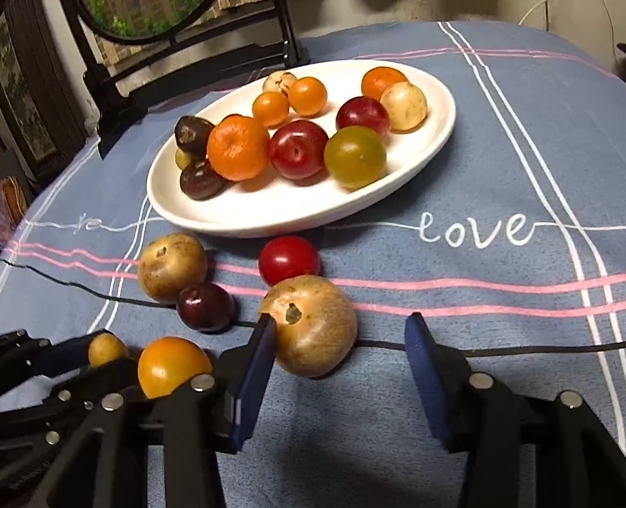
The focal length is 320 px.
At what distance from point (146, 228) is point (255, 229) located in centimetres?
13.5

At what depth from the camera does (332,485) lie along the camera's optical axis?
0.340 ft

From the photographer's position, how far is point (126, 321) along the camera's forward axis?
0.622 feet

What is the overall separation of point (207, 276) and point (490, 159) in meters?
0.202

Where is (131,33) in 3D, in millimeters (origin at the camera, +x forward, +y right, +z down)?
(339, -289, -327)

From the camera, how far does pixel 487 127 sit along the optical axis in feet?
0.675

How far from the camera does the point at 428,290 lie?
14.6cm

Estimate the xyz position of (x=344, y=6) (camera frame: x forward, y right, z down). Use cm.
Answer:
(77.6, 7.9, -77.6)

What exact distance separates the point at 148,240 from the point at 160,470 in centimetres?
17.0

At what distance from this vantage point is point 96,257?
0.803ft

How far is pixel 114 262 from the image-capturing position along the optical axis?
23.2 cm

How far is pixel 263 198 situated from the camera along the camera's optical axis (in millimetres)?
219

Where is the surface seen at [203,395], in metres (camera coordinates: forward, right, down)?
(0.073, -0.029, 0.037)

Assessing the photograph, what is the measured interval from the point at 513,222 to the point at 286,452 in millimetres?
161

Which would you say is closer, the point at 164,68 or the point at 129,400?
the point at 129,400

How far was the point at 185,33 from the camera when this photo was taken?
884 millimetres

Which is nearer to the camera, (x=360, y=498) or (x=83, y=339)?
(x=360, y=498)

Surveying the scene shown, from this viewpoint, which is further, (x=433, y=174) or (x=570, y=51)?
(x=570, y=51)

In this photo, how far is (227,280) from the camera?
18.7 cm

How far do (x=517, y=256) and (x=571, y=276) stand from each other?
0.032m

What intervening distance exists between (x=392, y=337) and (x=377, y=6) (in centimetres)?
102.8

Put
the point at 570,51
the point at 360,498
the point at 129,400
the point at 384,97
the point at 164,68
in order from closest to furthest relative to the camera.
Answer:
the point at 129,400, the point at 360,498, the point at 384,97, the point at 570,51, the point at 164,68

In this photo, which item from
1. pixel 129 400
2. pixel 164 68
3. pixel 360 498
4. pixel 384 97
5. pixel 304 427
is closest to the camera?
pixel 129 400
